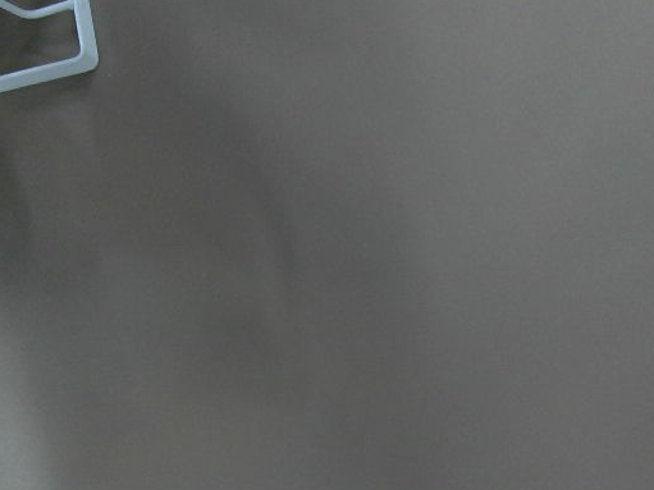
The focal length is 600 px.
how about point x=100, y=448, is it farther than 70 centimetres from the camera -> no
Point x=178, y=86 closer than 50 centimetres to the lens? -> yes
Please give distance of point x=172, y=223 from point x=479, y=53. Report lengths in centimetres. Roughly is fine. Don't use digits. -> sixteen centimetres
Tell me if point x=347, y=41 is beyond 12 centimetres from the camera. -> yes
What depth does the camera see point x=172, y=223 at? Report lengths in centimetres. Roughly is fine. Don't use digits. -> twenty-nine centimetres
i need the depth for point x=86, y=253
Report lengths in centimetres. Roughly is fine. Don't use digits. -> twenty-nine centimetres
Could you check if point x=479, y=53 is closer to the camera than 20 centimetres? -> no
